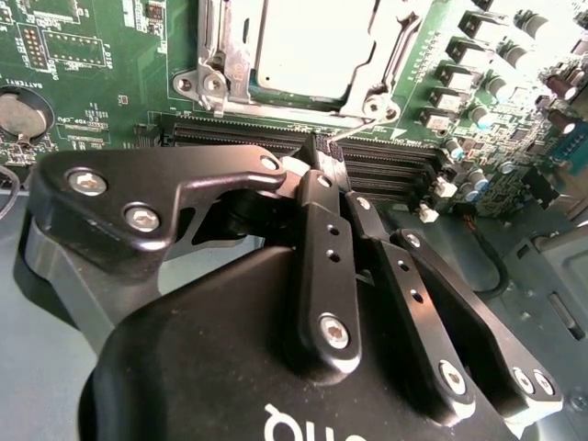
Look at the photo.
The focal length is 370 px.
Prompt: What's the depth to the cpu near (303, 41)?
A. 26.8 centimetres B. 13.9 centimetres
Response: B.

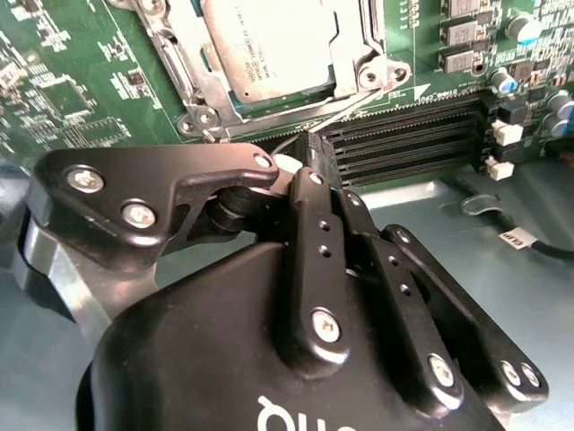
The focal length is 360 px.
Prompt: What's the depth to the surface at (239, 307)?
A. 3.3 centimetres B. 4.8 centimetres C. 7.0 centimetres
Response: C.

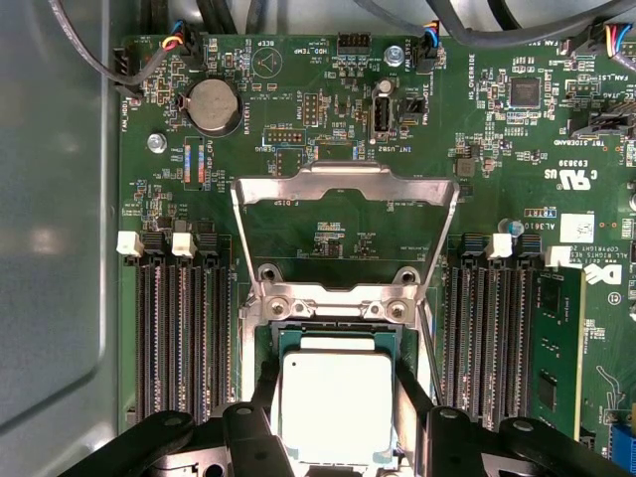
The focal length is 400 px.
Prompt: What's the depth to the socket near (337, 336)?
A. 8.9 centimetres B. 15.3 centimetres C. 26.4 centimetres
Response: B.

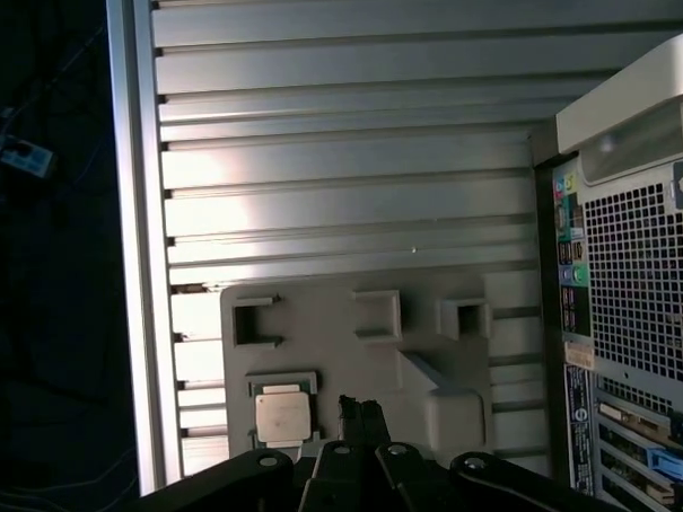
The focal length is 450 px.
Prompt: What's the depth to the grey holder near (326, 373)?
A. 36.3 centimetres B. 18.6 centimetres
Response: A.

